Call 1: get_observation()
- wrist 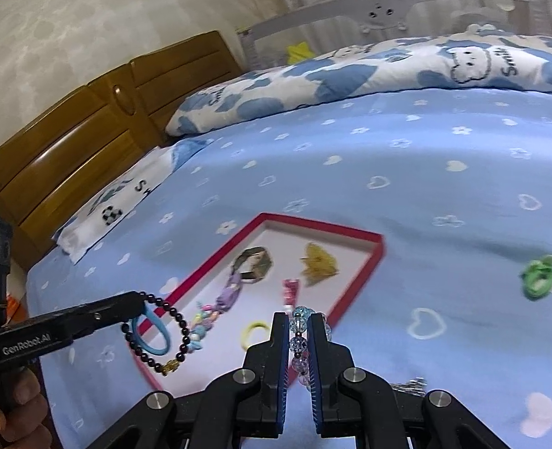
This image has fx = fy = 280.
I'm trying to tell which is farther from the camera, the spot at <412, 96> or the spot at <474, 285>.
the spot at <412, 96>

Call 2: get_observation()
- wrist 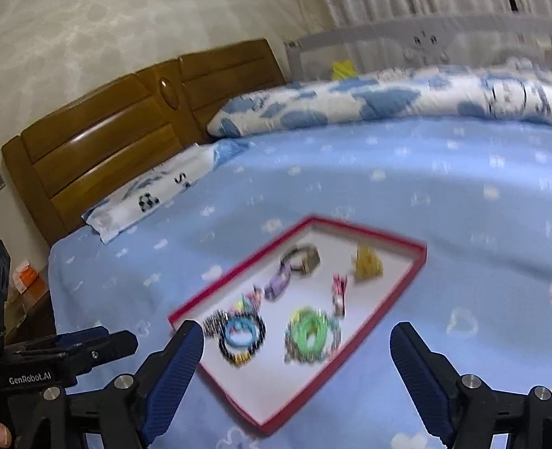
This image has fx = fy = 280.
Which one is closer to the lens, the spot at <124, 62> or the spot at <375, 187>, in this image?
the spot at <375, 187>

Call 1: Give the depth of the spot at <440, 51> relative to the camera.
around 71.0 centimeters

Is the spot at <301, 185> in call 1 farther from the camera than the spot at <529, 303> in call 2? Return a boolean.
true

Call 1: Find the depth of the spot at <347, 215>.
around 40.1 centimeters

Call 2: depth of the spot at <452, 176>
around 48.2 centimeters

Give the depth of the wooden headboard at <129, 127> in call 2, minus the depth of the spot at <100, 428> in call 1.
92.6 centimeters

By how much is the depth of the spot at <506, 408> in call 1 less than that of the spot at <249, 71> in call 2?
149.2 centimeters

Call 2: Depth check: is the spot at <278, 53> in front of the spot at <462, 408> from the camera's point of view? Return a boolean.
false

